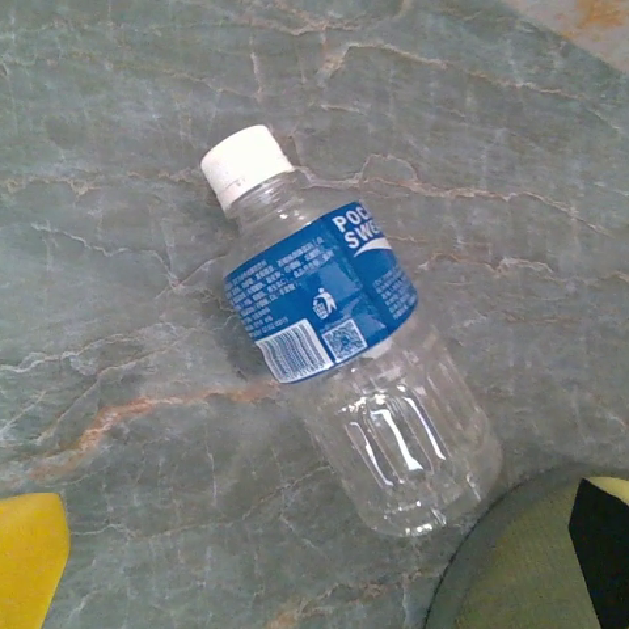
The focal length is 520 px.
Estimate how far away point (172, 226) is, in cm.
21.6
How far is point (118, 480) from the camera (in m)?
0.20
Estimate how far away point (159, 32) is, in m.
0.22
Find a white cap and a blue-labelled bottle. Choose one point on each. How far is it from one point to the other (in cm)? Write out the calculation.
White cap: at (248, 157), depth ~ 18.5 cm
Blue-labelled bottle: at (321, 294), depth ~ 17.2 cm
Difference in the image plane ~ 5.6 cm
Depth difference = 18.5 - 17.2 = 1.3 cm
Total distance = sqrt(difference in the image plane**2 + depth difference**2) = sqrt(5.6**2 + 1.3**2) = 5.7 cm
